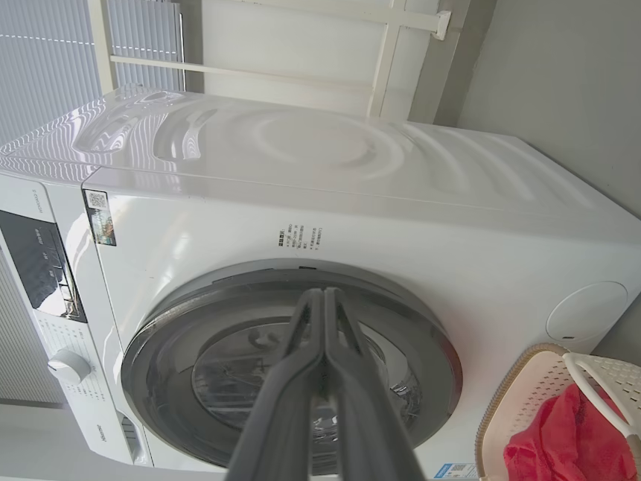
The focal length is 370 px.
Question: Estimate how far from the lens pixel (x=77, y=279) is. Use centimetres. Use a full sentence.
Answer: The range from the camera to pixel (x=77, y=279) is 43.2 centimetres.

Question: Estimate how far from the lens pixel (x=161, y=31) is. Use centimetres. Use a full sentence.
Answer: The range from the camera to pixel (x=161, y=31) is 116.5 centimetres.

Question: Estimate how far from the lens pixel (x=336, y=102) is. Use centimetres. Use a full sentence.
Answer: The range from the camera to pixel (x=336, y=102) is 127.1 centimetres.

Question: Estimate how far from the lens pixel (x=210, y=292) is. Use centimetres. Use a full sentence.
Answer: The range from the camera to pixel (x=210, y=292) is 40.8 centimetres.

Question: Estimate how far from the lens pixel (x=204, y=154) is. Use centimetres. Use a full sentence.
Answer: The range from the camera to pixel (x=204, y=154) is 47.3 centimetres.

